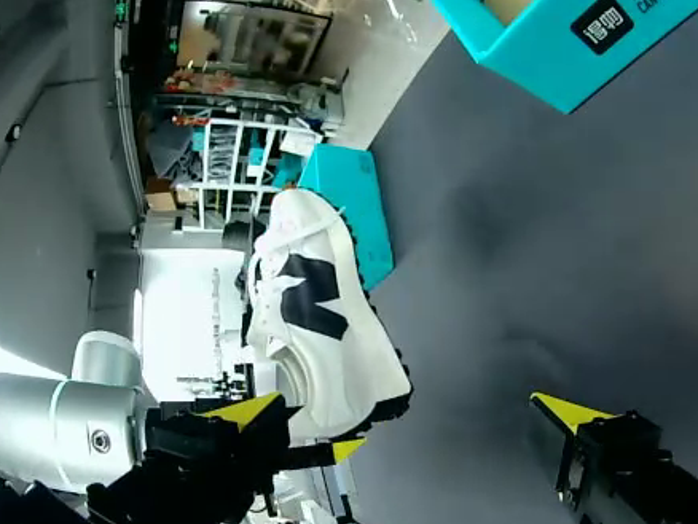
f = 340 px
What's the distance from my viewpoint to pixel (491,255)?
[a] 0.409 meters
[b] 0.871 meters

a

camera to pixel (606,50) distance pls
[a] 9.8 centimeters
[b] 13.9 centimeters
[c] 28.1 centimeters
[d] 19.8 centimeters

d

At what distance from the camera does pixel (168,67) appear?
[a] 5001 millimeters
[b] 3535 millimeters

b

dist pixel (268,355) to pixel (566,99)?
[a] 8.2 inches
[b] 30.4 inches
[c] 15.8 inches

c

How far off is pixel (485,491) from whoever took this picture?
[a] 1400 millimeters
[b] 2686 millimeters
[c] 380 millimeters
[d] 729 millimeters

c

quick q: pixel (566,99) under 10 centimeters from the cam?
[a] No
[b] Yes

a

